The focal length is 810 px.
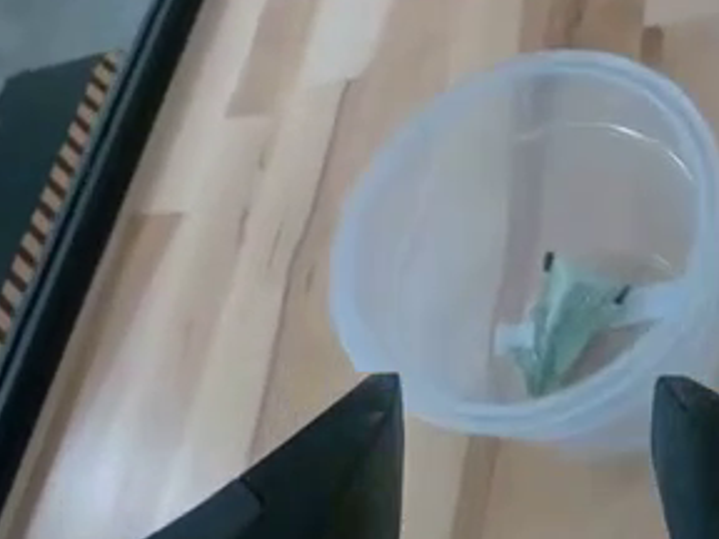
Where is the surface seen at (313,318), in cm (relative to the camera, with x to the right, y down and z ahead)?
(-1.8, 2.0, 33.6)

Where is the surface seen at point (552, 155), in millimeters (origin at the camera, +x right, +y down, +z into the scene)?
(59, -34, 240)

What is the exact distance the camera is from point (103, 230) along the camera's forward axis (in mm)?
436

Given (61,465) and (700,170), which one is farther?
(61,465)

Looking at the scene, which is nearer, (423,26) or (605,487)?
(605,487)

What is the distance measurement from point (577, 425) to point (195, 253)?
0.256 m

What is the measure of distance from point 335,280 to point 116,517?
0.184m

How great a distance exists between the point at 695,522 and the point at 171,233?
1.153ft

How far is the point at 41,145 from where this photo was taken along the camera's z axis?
2188 mm

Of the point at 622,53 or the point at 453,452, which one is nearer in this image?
the point at 453,452

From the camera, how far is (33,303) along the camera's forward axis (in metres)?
0.419

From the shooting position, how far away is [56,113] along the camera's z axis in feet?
7.308

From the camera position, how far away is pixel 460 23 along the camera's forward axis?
366 millimetres

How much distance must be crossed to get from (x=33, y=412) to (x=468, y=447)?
0.228m

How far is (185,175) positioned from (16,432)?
146mm

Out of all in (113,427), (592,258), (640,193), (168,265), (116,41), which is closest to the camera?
(640,193)

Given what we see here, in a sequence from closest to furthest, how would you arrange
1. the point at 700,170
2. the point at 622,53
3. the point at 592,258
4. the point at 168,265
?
the point at 700,170, the point at 592,258, the point at 622,53, the point at 168,265

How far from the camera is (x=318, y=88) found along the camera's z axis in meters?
0.400

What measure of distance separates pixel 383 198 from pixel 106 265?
239mm

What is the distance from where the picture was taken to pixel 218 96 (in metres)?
0.441

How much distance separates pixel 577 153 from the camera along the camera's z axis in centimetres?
23.8

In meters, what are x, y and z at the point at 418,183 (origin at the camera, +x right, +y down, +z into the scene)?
(0.018, -0.025, 0.235)

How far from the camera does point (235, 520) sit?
0.068 meters
